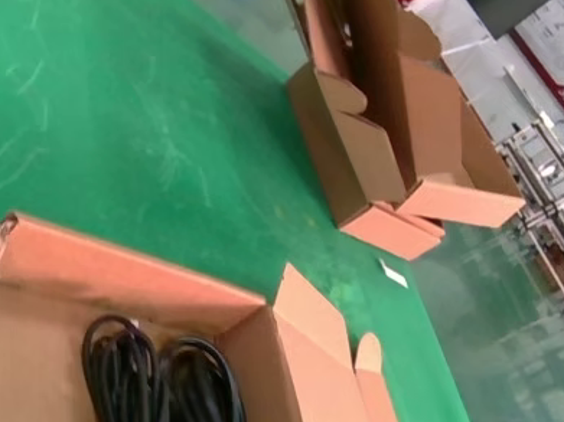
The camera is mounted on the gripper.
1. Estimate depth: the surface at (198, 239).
about 43.9 centimetres
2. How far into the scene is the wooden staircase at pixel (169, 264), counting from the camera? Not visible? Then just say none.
none
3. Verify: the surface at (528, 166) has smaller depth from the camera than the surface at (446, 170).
nope
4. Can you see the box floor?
yep
